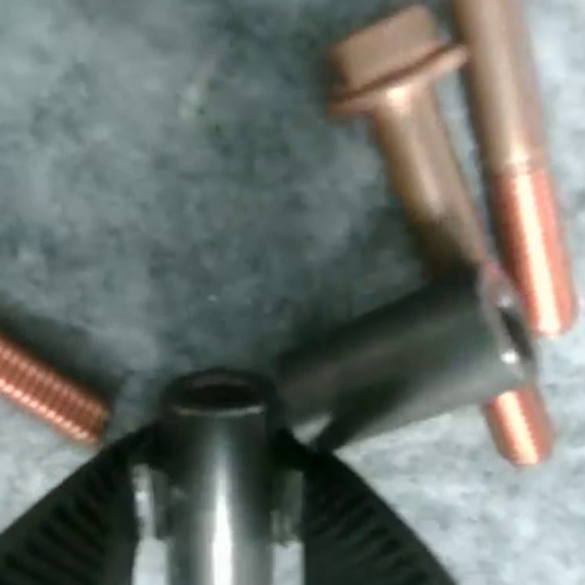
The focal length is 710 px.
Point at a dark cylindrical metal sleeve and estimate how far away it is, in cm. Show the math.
Pixel: (217, 428)
Edges: (170, 492), (273, 492)
Size in the image = 273 − 170 = 103 px
Physical size ≈ 1.6 cm
Depth = focal length × physical size ÷ size in the image = 710 × 1.6 ÷ 103 = 11.0 cm
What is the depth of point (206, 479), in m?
0.105
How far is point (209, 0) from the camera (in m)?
0.090
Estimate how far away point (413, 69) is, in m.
0.088
